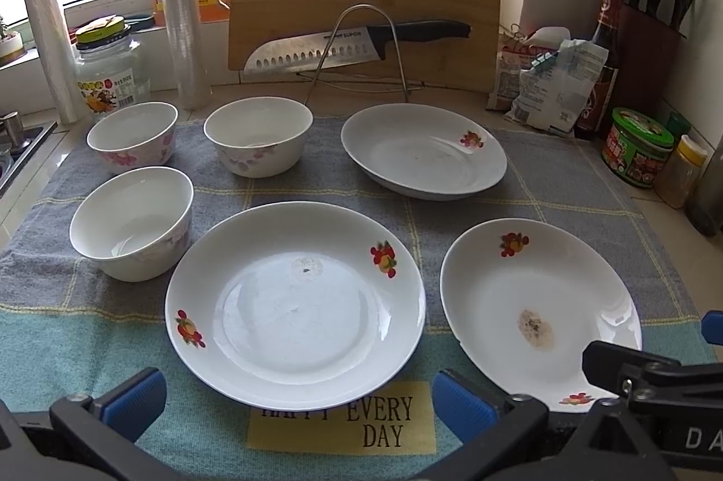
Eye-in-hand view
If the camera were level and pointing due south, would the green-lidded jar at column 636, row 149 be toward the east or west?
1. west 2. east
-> 1. west
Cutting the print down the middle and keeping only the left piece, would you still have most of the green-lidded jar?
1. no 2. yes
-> 1. no
